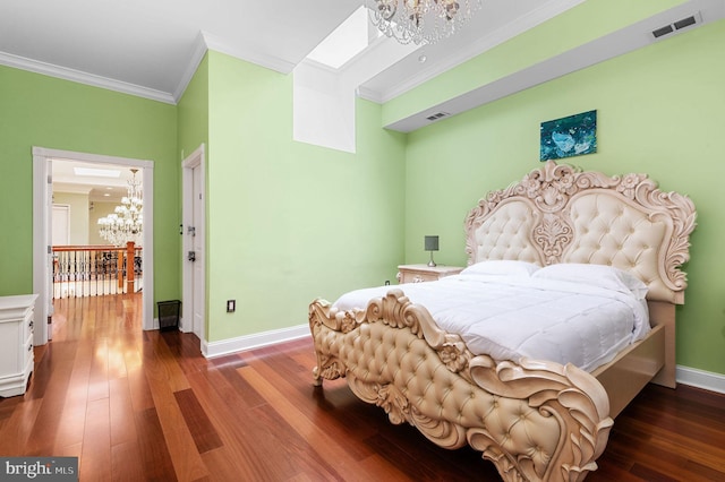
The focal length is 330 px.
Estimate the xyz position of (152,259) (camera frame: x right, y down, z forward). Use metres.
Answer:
(-2.61, 0.23, 4.12)

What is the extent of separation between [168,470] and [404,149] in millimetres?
4396

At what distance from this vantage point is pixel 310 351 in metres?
3.29

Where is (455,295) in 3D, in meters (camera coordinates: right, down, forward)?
(0.62, 0.36, 2.20)

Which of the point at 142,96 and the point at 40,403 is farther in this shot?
the point at 142,96

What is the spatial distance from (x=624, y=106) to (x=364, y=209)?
281 centimetres

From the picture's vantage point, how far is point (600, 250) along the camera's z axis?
2.80 metres

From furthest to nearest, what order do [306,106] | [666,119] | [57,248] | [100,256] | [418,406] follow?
[100,256], [57,248], [306,106], [666,119], [418,406]

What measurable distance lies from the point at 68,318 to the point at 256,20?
453 centimetres

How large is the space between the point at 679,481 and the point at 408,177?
157 inches

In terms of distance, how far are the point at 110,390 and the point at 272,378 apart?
1.14 metres

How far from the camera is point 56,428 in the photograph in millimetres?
1924

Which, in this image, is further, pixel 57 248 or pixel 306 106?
pixel 57 248

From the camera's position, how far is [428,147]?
454cm

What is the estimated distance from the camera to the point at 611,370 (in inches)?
65.3

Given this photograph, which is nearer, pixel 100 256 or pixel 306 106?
pixel 306 106

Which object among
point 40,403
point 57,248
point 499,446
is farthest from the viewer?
point 57,248

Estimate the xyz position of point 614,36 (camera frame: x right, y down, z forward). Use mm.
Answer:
(1951, -1582, 2572)

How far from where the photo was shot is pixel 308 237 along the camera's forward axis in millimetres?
3854

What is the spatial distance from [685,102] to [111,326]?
6223mm

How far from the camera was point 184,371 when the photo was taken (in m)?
2.81

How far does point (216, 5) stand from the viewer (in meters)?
2.68

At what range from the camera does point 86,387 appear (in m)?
2.47
